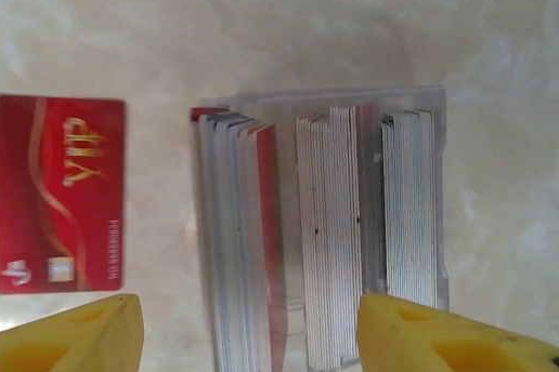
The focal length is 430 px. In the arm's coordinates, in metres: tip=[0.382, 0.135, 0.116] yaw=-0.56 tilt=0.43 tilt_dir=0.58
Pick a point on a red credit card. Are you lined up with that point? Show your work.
Red credit card: at (59, 148)
Where the gripper would land: (205, 217)
Gap right in the image ≈ -0.062 m
Gap up in the image ≈ 0.033 m
Image right, in the arm's axes = (cos(yaw), sin(yaw)) = (cos(-0.56), sin(-0.56)) = (0.847, -0.531)
Image up, in the arm's axes = (-sin(yaw), cos(yaw)) = (0.531, 0.847)
Move = gap right * image right + gap up * image up = -0.062 * (0.847, -0.531) + 0.033 * (0.531, 0.847) = (-0.035, 0.061) m
Target = tip + move = (0.382, 0.135) + (-0.035, 0.061) = (0.347, 0.196) m
Length of the move = sqrt((-0.035)^2 + 0.061^2) = 0.070 m
Lined up (within 0.02 m)? 0.070 >= 0.02, so no
